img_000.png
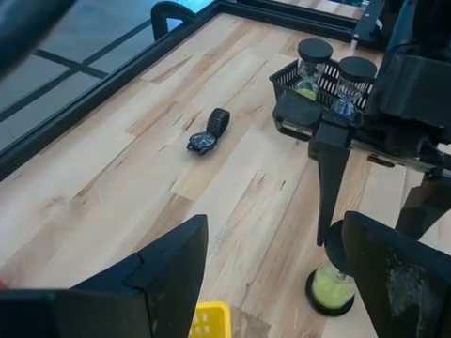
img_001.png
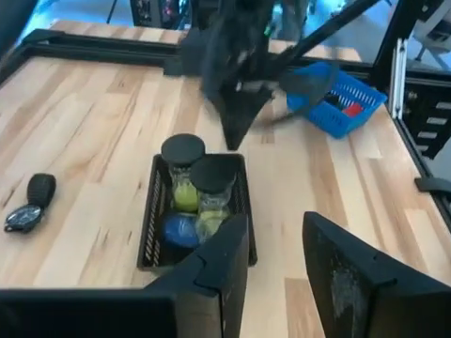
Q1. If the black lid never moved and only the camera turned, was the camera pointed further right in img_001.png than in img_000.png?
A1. Yes

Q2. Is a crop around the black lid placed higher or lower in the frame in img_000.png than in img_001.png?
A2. Higher

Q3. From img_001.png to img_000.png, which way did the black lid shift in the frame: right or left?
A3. Right

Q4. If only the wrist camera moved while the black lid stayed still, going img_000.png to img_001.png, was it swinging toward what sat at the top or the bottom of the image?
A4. The top

